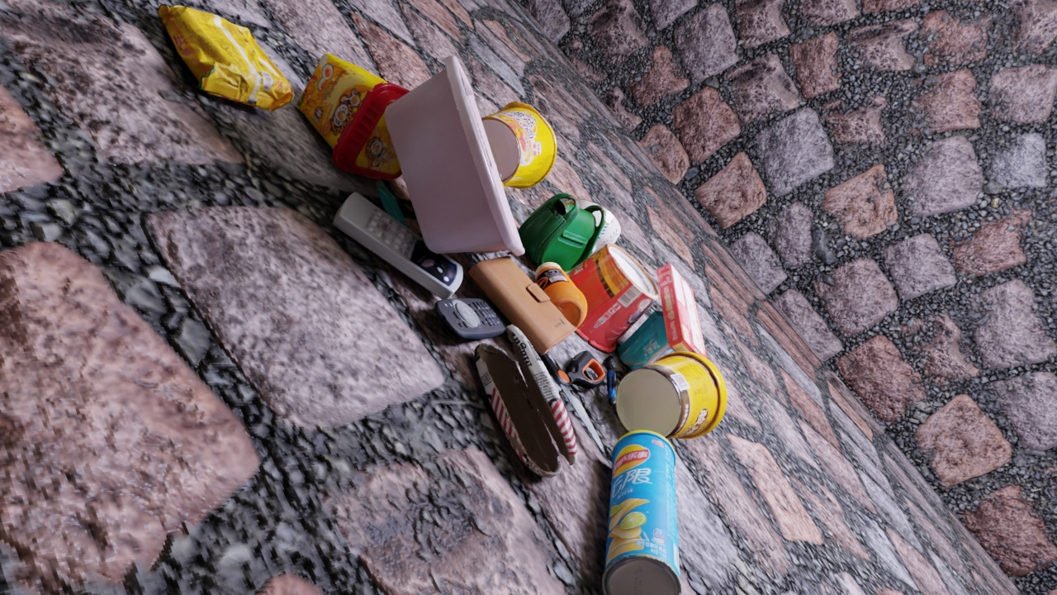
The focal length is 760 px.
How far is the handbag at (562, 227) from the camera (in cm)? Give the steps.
Endpoints: (519, 229), (602, 229)
True size ≈ 12.5 cm
Apparent size = 602 - 519 = 83 px
Distance = focal length · true size / apparent size = 760 · 12.5 / 83 = 114.5 cm
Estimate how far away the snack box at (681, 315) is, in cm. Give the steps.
Endpoints: (670, 263), (686, 351)
True size ≈ 12.9 cm
Apparent size = √((686 - 670)² + (351 - 263)²) = 89 px
Distance = focal length · true size / apparent size = 760 · 12.9 / 89 = 110.2 cm
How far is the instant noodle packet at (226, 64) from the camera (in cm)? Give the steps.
Endpoints: (160, 6), (292, 99)
True size ≈ 17.1 cm
Apparent size = √((292 - 160)² + (99 - 6)²) = 161 px
Distance = focal length · true size / apparent size = 760 · 17.1 / 161 = 80.7 cm
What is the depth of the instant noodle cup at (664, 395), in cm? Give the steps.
Endpoints: (616, 395), (727, 395)
True size ≈ 14.4 cm
Apparent size = 727 - 616 = 111 px
Distance = focal length · true size / apparent size = 760 · 14.4 / 111 = 98.6 cm
